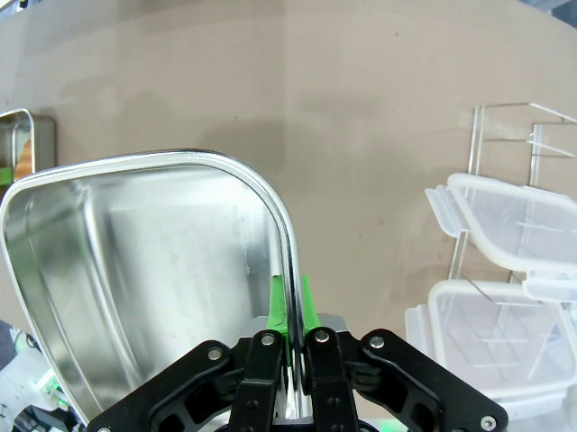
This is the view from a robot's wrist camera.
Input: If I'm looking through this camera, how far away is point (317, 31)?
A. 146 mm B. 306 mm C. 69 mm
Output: B
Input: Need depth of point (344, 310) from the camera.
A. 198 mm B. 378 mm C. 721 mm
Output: B
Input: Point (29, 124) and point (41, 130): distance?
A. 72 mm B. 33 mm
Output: A
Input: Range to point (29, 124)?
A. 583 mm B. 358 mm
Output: B
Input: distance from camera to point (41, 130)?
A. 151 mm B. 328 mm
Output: B
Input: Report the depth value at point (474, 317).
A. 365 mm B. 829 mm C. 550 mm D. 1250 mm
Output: A
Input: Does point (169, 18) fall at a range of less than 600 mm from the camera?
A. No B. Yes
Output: B
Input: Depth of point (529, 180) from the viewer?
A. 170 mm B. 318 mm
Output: B
